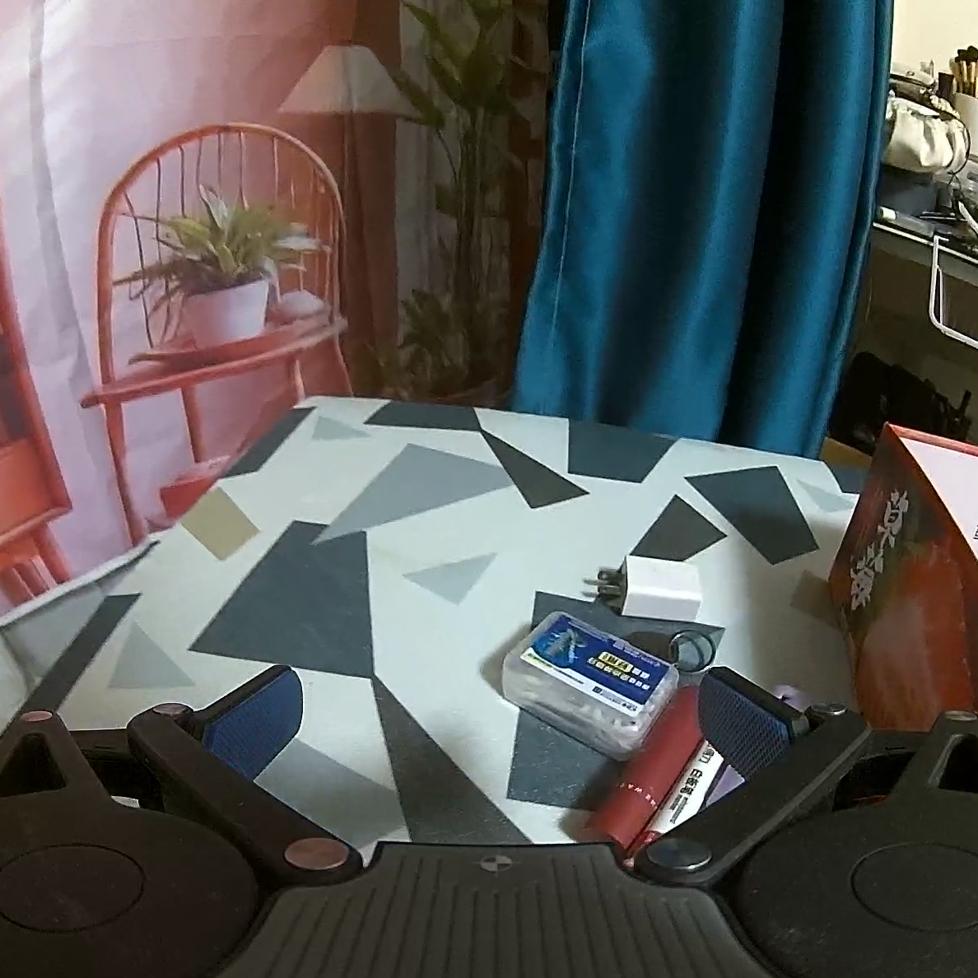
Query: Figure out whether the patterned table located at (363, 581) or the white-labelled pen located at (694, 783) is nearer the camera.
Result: white-labelled pen
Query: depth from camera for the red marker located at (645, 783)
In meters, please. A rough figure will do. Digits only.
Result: 0.24
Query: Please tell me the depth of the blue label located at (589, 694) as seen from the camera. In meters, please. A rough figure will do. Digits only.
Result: 0.28
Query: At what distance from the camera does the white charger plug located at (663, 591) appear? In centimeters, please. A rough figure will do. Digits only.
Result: 35
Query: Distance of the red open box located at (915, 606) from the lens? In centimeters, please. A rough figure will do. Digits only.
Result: 26
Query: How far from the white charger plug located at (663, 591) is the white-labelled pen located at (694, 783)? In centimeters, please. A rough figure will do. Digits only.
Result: 13
